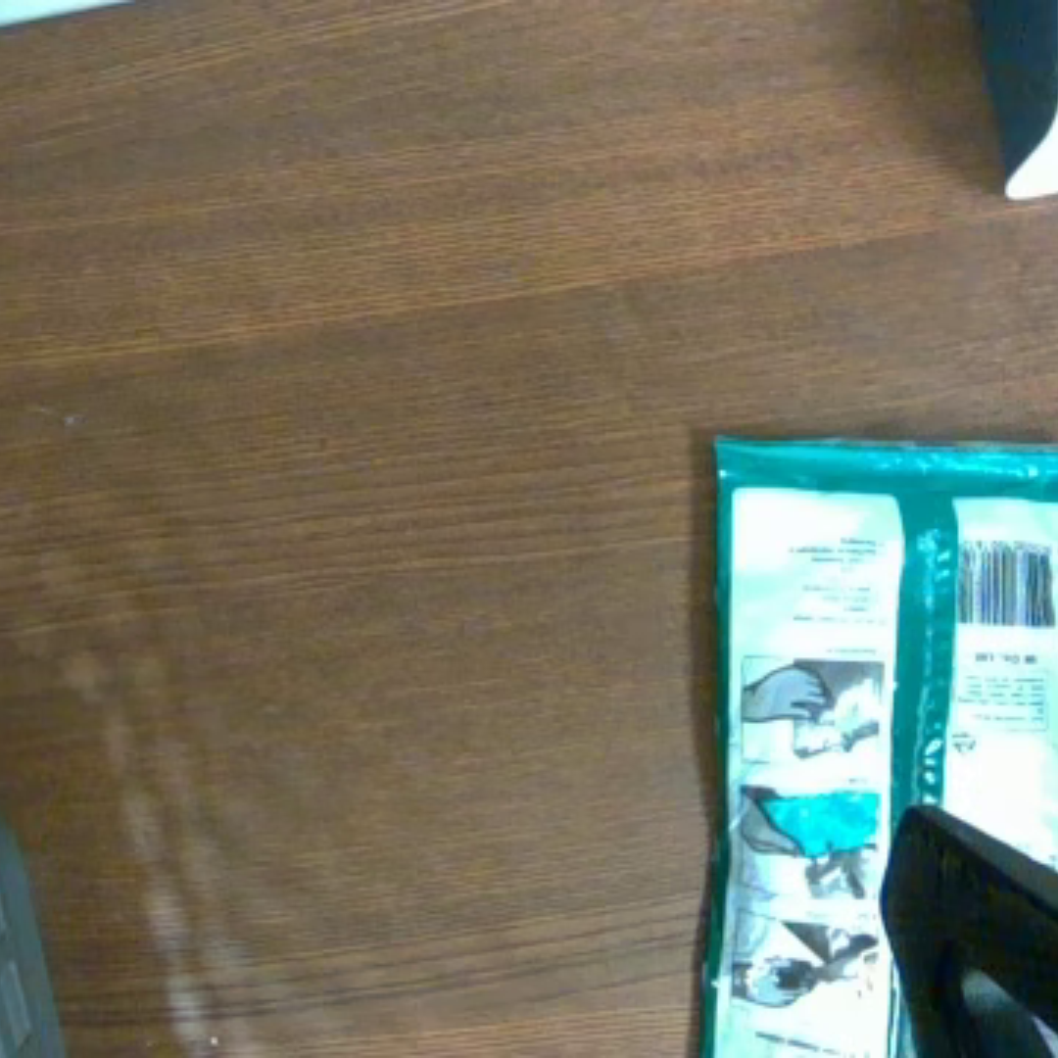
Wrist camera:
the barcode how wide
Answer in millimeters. 33 millimetres.
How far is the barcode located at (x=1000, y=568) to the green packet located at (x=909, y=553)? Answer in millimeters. 33 millimetres.
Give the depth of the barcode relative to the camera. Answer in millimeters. 344 millimetres.
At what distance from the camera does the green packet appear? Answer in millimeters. 346 millimetres.
